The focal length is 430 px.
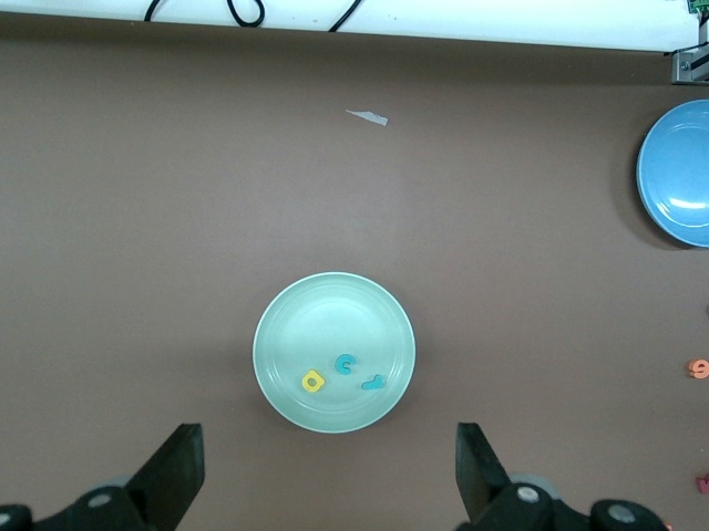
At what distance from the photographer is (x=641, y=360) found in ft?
1.897

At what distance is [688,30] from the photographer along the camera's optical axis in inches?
22.35

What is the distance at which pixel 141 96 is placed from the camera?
532mm

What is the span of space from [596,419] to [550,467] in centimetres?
9.0

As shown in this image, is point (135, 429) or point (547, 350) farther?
point (547, 350)

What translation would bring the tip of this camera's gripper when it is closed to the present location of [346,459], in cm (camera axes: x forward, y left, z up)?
(38.5, 0.5, -18.1)

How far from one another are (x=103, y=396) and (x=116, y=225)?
21.4 cm

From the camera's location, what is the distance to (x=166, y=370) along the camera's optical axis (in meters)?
0.534

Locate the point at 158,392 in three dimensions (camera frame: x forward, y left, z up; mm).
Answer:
(533, 249, -152)

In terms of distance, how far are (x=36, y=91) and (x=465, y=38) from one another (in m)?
0.546

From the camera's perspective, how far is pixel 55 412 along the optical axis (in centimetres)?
52.4

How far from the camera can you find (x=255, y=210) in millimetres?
542

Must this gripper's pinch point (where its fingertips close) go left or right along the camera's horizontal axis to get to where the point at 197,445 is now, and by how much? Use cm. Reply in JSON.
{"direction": "left", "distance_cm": 4.4}

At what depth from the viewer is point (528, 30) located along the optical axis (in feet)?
1.840

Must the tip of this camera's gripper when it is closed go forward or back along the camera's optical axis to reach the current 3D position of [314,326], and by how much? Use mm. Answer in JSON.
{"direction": "forward", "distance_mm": 379}

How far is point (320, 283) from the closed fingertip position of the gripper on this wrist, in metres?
0.376

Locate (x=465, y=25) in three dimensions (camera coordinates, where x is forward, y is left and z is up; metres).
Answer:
(0.557, -0.141, 0.320)

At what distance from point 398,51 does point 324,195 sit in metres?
0.212

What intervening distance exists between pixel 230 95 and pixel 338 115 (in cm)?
13.8

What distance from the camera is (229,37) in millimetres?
540

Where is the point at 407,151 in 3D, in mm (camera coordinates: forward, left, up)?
(556, -64, 155)

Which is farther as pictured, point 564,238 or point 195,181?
point 564,238

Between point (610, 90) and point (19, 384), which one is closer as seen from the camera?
point (19, 384)

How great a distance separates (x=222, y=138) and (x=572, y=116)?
46.1 cm

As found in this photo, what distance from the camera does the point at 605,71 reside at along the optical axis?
57.4 cm
